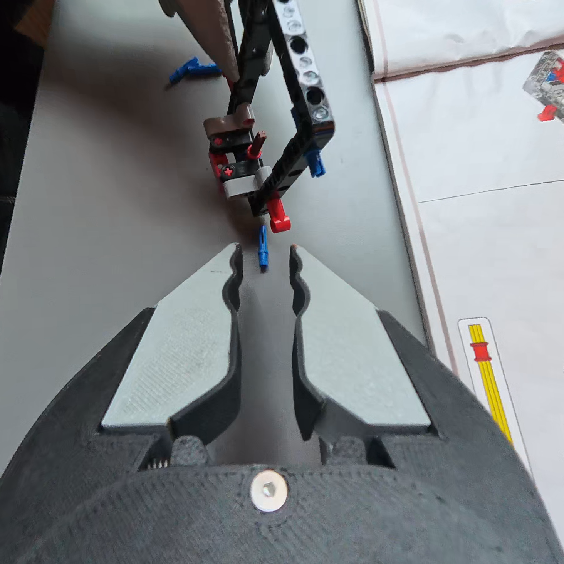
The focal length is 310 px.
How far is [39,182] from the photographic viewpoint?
0.204 meters

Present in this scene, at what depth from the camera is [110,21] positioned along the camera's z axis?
0.236m

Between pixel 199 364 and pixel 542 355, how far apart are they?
15.1cm

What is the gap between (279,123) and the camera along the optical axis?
19.5 cm

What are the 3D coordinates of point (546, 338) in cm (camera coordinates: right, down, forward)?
(11.7, 2.5, 14.5)

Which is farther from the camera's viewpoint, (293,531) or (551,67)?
(551,67)

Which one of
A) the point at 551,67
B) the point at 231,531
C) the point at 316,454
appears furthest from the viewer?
the point at 551,67

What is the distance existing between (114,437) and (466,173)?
0.190 metres

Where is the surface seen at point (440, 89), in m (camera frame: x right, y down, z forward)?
(0.091, -0.112, 0.183)

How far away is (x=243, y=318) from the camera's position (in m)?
0.166

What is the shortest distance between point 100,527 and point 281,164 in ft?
0.379

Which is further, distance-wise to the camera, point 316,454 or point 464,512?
point 316,454

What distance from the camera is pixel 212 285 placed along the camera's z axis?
0.343 feet

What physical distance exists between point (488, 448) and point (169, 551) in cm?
5.9

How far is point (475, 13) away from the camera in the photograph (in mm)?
188

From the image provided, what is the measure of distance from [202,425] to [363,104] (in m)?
0.200

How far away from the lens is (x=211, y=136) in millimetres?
146

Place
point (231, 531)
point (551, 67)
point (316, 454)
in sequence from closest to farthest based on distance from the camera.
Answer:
point (231, 531) → point (316, 454) → point (551, 67)

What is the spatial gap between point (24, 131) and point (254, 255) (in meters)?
0.247

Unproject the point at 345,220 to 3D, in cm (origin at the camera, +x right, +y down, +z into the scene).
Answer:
(3.4, -3.5, 17.4)

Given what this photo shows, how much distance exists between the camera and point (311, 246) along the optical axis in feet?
0.565

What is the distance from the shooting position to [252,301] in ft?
0.551
